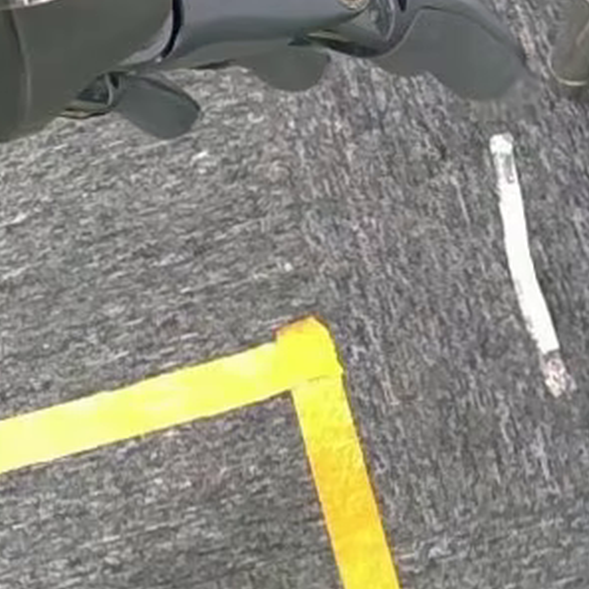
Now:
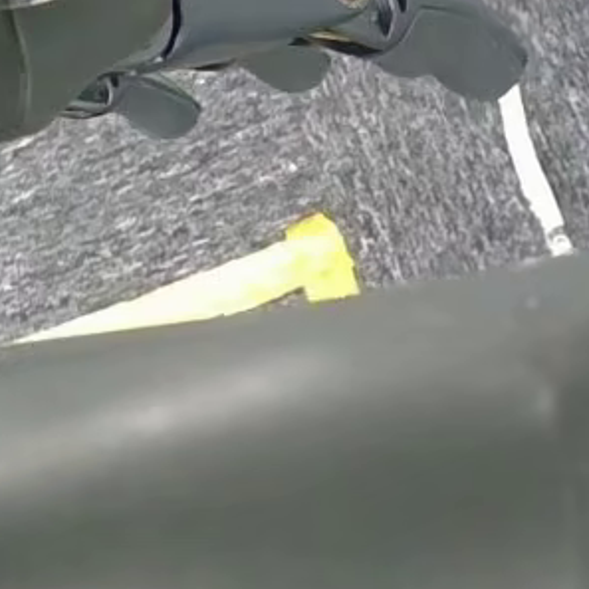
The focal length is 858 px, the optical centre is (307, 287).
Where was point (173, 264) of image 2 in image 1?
[159, 356]
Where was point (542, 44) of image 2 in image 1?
[550, 160]
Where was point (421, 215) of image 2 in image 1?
[415, 326]
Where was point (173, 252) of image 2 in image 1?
[160, 344]
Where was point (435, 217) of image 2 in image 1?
[429, 329]
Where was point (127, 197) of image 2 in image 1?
[118, 283]
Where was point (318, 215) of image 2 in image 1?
[310, 317]
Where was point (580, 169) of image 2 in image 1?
[580, 292]
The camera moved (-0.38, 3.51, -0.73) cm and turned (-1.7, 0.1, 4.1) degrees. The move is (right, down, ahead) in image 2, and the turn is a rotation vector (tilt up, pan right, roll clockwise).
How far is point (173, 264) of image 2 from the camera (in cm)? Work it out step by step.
Match in image 1: (159, 356)
Lens distortion: small
Corrected for the turn = (159, 356) rotated by (1.7, -0.1, -4.1) degrees = (162, 341)
Shift in y = 341 - 264 = 77 px
Pixels from centre = 341 - 287 = 54 px
Depth = (focal length * move down - pixels from centre * move ahead) / shift = (858 * 3.51 - 54 * (-0.73)) / 77 = (3011.58 - (-39.42)) / 77 = 3051 / 77 = 39.6 cm
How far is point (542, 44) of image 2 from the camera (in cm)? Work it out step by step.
Match in image 1: (550, 160)
Lens distortion: small
Corrected for the turn = (550, 160) rotated by (1.7, -0.1, -4.1) degrees = (539, 117)
Shift in y = 117 - 44 = 73 px
Pixels from centre = 117 - 287 = -170 px
Depth = (focal length * move down - pixels from centre * move ahead) / shift = (858 * 3.51 - (-170) * (-0.73)) / 73 = (3011.58 - 124.1) / 73 = 2887.48 / 73 = 39.6 cm
